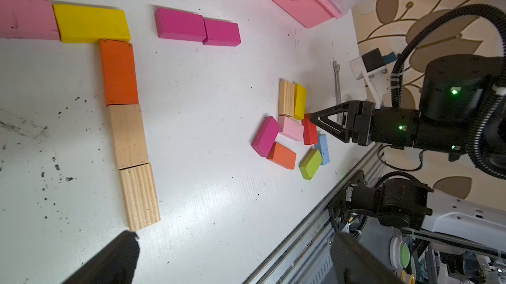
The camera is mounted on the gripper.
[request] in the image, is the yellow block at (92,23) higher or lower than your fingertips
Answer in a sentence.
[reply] In the image, the yellow block at (92,23) appears higher than the fingertips.
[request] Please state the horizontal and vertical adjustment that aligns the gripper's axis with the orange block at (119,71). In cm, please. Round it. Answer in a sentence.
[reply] In the end effector's frame, pointing the fingers straight at the orange block at (119,71) calls for a shift of 12 cm to the left and 4 cm up.
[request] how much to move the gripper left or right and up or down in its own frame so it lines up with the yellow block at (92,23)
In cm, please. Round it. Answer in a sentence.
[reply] To center the yellow block at (92,23) on the tool axis, the gripper moves 14 cm to the left and 8 cm up.
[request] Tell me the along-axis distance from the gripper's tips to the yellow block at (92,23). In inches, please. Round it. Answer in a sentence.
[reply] The remaining forward travel before the fingers are even with the yellow block at (92,23) is 6 in.
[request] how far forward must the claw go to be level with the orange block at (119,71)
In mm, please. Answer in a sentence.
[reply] The orange block at (119,71) lies ahead of the gripper tips, along the gripper axis, by 142 mm.
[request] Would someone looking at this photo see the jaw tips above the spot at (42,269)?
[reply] Yes.
